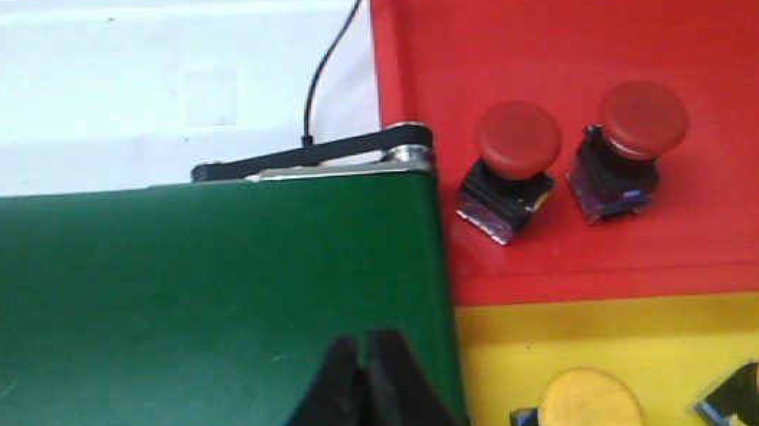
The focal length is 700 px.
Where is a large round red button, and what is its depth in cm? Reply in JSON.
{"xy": [517, 134], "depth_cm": 31.0}
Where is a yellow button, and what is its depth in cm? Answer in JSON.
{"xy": [591, 420], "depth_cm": 25.4}
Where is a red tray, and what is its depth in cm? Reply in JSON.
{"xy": [546, 7], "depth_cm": 44.6}
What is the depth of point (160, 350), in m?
0.28
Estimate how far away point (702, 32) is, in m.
0.43
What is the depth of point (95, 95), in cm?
42.2
